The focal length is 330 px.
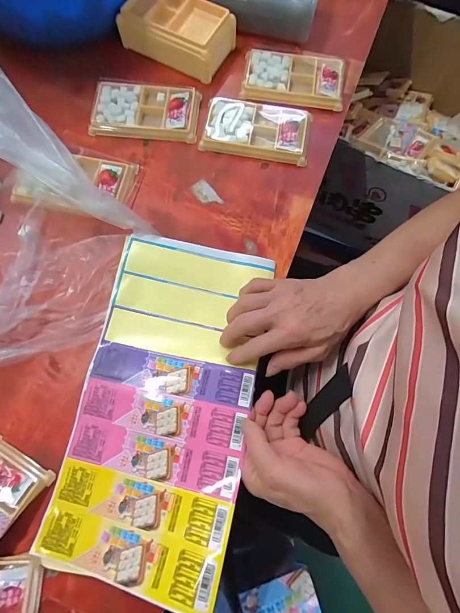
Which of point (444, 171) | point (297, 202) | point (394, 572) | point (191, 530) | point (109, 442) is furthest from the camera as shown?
point (444, 171)

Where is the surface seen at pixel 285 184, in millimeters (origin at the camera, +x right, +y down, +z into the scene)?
(70, -154, 415)

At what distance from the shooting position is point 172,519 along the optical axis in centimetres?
29.8

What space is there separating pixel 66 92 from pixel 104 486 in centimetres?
49.2

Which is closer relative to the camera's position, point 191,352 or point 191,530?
point 191,530

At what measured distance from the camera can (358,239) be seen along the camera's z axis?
79.8cm

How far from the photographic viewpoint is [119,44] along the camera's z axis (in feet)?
1.497

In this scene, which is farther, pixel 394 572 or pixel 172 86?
pixel 172 86

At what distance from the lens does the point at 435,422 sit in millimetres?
197

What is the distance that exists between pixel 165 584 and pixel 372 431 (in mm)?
214

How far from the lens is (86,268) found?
14.83 inches

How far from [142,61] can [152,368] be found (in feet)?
1.433

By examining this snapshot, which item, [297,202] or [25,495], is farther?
[297,202]

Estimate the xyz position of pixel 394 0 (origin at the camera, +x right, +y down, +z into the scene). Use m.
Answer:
(0.323, -0.598, 0.642)

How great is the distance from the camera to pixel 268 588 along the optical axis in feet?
2.091

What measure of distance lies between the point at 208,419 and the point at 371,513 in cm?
15.7

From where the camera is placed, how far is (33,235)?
37.7cm

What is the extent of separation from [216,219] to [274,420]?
24.1 cm

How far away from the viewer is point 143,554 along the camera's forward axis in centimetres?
29.0

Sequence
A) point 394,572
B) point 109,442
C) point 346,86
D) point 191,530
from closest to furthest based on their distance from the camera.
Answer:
point 394,572
point 191,530
point 109,442
point 346,86

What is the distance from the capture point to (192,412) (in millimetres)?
324

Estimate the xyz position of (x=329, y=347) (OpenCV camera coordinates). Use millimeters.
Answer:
(97, 40, 320)

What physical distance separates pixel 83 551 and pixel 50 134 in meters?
0.419
